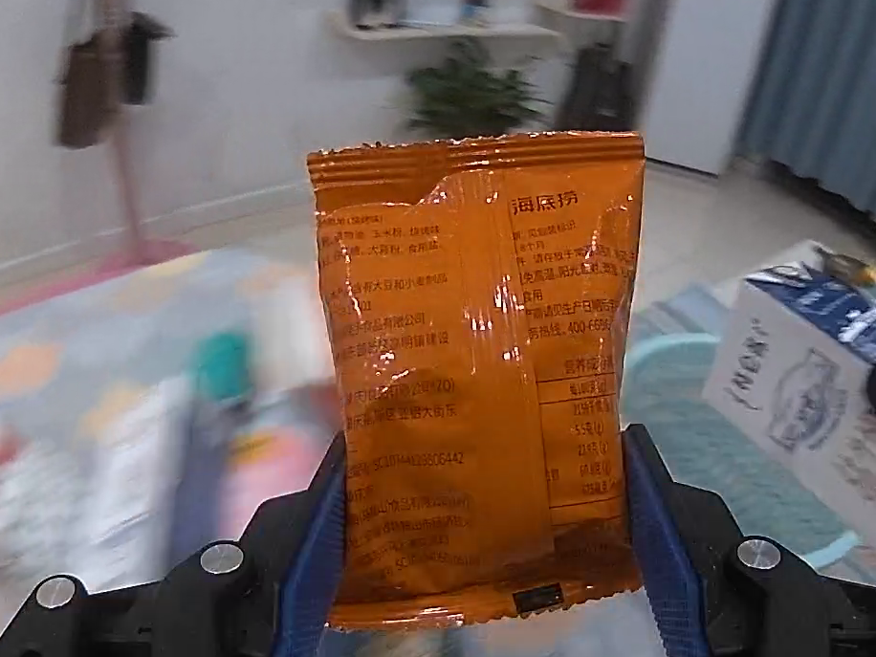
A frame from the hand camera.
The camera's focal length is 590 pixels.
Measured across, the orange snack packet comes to 2.0 in.
